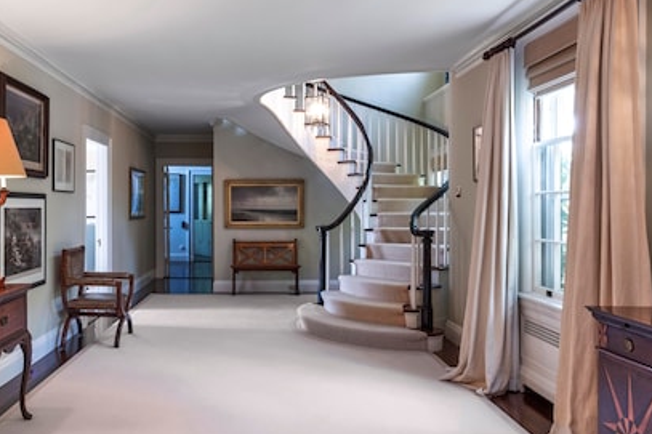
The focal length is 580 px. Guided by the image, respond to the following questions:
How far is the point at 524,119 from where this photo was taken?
411 cm

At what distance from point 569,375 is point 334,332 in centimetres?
284

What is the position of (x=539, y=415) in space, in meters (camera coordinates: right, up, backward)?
(1.26, -1.18, -3.78)

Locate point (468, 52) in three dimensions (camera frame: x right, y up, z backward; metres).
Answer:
(1.15, 1.36, -4.83)

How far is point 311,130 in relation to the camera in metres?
7.27

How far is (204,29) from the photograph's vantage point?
3897 mm

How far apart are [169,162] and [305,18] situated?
22.0 ft

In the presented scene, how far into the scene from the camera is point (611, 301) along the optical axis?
286 centimetres

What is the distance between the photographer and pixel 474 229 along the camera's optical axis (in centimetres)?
443

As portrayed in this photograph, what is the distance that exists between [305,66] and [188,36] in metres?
1.31

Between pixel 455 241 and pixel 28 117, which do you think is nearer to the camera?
pixel 28 117

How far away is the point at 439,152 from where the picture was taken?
7270 millimetres

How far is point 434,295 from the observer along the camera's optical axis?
5.90 m

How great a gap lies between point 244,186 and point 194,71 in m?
3.89

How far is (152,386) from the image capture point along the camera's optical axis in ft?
13.5

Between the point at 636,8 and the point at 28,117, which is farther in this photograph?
the point at 28,117

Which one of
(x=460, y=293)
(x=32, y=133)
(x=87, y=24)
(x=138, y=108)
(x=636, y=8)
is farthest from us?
(x=138, y=108)

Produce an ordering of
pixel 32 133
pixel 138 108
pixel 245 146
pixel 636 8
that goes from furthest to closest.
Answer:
1. pixel 245 146
2. pixel 138 108
3. pixel 32 133
4. pixel 636 8

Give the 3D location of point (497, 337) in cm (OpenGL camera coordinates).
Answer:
(114, -80, -419)

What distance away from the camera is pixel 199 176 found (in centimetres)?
1336

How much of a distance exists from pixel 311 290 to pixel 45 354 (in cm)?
473

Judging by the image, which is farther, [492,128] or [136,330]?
[136,330]

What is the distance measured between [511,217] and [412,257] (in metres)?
1.55
